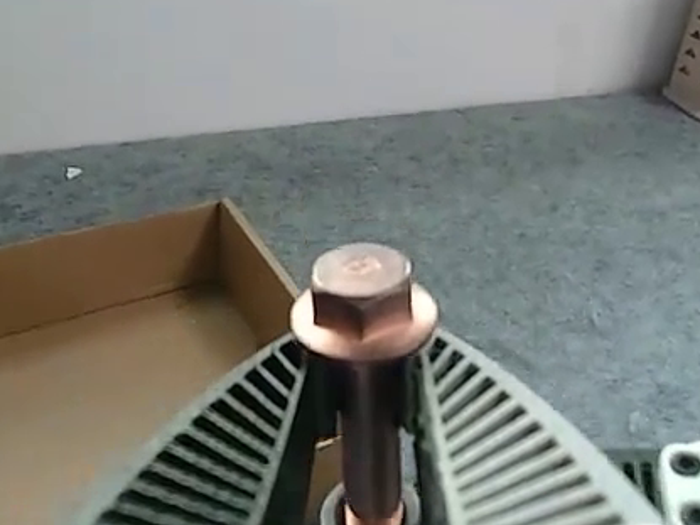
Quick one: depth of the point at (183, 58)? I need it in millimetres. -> Somewhere near 488mm.
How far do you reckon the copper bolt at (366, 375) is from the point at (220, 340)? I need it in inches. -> They're about 10.4in apart.
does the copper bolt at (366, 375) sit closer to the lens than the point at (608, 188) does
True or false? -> true
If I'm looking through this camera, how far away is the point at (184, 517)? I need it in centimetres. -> Around 8.9cm.
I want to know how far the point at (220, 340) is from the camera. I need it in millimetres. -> Maybe 372mm.
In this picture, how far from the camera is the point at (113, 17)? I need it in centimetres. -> 45.8cm from the camera.
